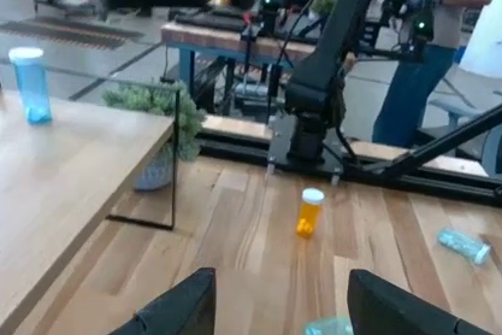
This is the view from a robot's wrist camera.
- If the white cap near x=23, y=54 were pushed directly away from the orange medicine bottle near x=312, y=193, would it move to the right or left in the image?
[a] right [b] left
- b
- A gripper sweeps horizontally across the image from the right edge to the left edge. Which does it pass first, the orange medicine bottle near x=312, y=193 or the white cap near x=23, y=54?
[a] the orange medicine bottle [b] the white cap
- a
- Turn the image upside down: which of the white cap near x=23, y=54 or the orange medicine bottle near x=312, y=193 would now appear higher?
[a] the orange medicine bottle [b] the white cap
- a
